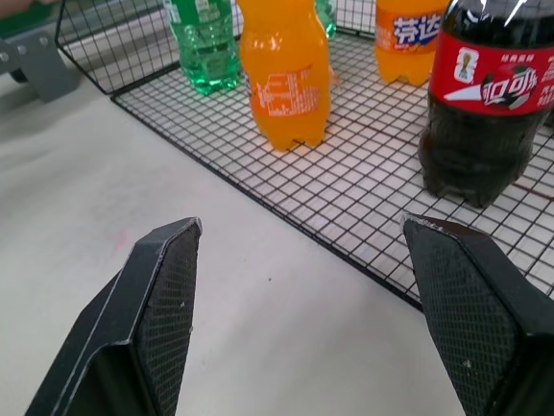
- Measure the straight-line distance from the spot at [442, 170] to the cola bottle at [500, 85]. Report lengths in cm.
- 6.3 centimeters
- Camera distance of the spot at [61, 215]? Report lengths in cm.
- 27.7 centimeters
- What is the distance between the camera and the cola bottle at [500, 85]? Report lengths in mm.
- 188 millimeters
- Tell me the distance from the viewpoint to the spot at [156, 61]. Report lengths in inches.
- 18.3 inches
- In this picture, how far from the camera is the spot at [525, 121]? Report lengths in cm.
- 20.2 centimeters
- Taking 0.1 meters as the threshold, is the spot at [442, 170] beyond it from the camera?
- Yes
